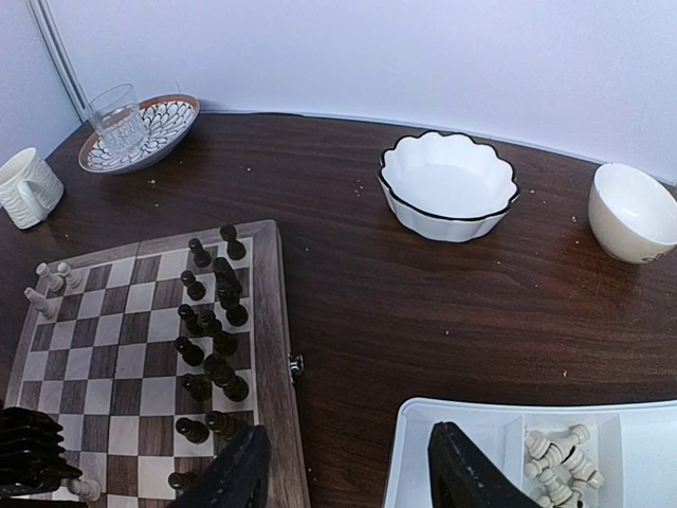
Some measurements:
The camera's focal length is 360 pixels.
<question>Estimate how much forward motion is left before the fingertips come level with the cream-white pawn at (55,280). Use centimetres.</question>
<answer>Roughly 18.6 centimetres ahead of the tips.</answer>
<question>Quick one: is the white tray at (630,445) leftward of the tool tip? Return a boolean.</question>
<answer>False</answer>
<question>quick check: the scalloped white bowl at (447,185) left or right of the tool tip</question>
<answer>Right!</answer>
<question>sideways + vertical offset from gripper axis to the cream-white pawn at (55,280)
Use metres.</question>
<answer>Go 0.299 metres left and 0.056 metres down.</answer>
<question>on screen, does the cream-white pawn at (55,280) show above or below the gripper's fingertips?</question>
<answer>The cream-white pawn at (55,280) appears above the gripper's fingertips in the 2D image.</answer>
